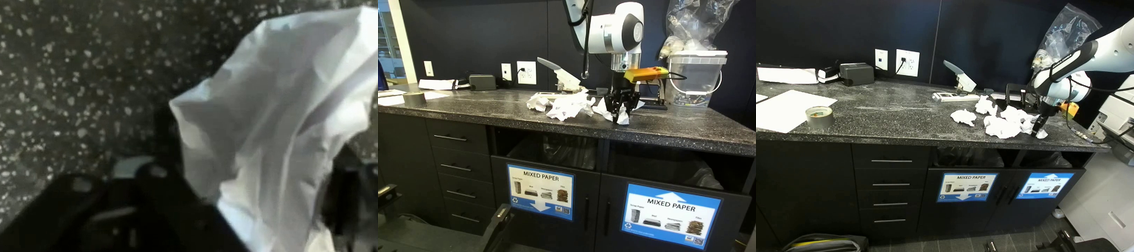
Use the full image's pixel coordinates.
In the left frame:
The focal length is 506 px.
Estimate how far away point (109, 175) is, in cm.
17.9
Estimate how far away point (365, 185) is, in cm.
12.1
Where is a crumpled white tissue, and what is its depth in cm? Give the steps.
Position in the image: (292, 94)
Opposite edges: (209, 78), (345, 143)
Span in pixels = √((345 - 209)² + (143 - 78)²) = 151 px
Physical span ≈ 4.5 cm
Depth = focal length · physical span / span in pixels = 506 · 4.5 / 151 = 15.1 cm
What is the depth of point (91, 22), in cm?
16.2
